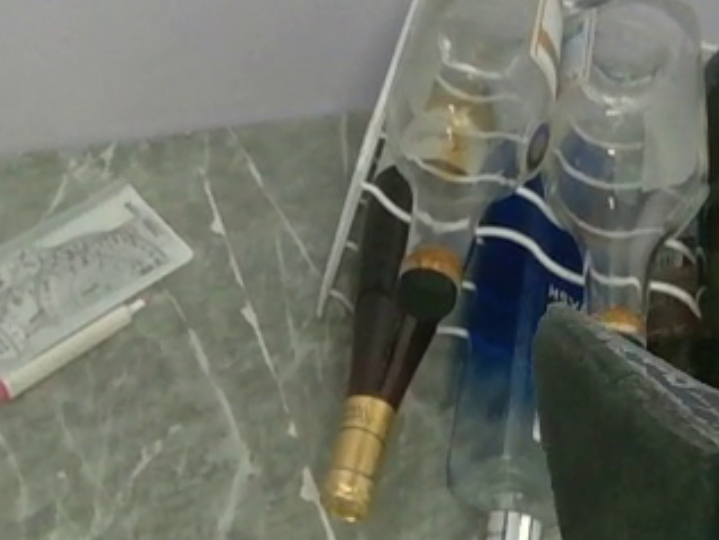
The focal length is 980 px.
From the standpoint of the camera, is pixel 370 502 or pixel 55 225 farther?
pixel 55 225

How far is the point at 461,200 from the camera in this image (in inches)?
20.26

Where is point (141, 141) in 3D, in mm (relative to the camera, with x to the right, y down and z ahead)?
(-157, -92, 692)

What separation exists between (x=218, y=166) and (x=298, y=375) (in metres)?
0.176

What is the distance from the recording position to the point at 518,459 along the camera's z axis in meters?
0.509

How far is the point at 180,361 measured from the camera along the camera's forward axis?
0.592 meters

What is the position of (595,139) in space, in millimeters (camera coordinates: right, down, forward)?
(131, -74, 554)

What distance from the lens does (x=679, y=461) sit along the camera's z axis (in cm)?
9.5

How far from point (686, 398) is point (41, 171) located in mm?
610

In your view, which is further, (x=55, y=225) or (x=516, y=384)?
(x=55, y=225)

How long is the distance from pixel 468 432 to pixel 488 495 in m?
0.039

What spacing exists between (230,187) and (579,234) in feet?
0.845

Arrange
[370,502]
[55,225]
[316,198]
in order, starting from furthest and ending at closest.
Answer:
[316,198], [55,225], [370,502]

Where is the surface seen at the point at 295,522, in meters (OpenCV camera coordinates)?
(-0.036, 0.138, 0.547)

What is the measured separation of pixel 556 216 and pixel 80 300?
0.948ft

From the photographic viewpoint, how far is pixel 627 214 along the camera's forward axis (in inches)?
20.85

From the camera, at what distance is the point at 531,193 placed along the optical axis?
1.873ft

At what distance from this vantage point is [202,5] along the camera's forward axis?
0.631m

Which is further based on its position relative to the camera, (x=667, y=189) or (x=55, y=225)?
(x=55, y=225)

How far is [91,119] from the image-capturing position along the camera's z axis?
67.2 cm

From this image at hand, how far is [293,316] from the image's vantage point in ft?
2.064

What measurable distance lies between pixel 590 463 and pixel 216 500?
448mm

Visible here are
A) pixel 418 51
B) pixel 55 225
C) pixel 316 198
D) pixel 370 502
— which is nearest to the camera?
pixel 370 502
